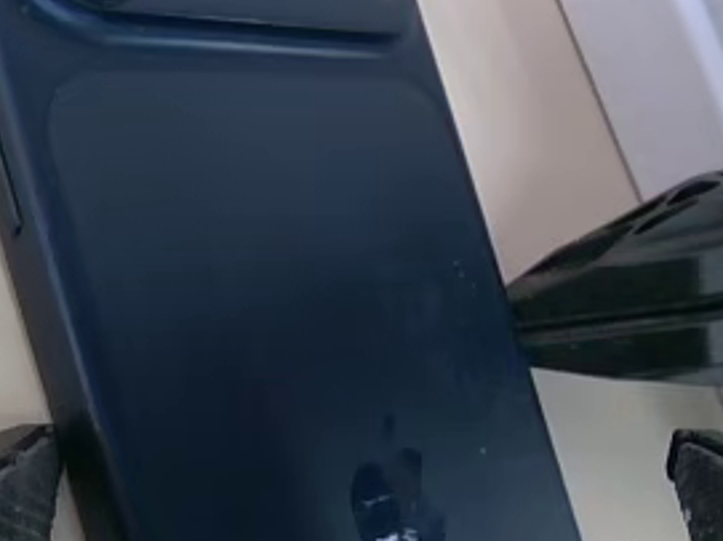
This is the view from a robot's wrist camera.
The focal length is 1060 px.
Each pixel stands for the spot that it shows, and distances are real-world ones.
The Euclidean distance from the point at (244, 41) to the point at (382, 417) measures 4.8 cm.
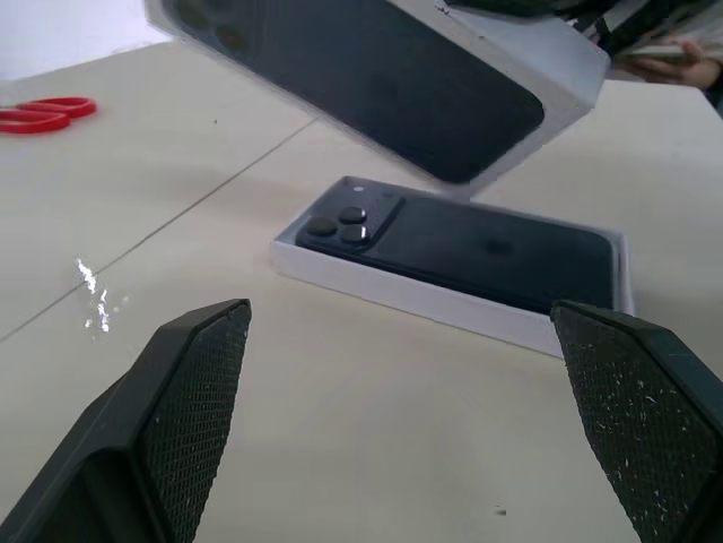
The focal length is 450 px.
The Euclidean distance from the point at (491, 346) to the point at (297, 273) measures 10.2 cm.
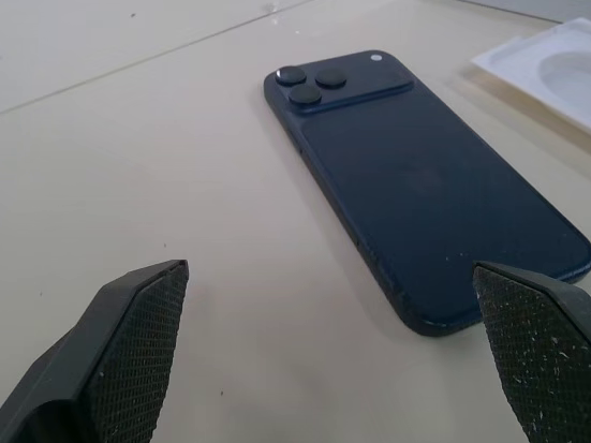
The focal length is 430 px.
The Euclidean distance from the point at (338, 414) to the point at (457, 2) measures 29.1 cm.
